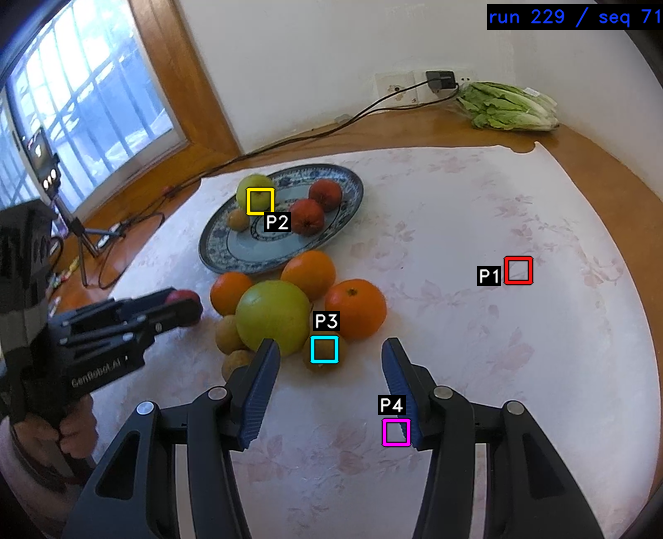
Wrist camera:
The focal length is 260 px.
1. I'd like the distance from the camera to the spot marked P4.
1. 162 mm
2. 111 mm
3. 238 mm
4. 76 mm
2. 111 mm
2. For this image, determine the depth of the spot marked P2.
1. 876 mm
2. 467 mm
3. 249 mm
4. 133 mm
3. 249 mm
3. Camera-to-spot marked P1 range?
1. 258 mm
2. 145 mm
2. 145 mm
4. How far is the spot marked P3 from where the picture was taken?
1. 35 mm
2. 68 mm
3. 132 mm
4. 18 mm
3. 132 mm
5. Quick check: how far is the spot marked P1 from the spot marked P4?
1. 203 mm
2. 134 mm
2. 134 mm
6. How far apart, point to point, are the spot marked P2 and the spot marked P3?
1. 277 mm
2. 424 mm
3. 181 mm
3. 181 mm
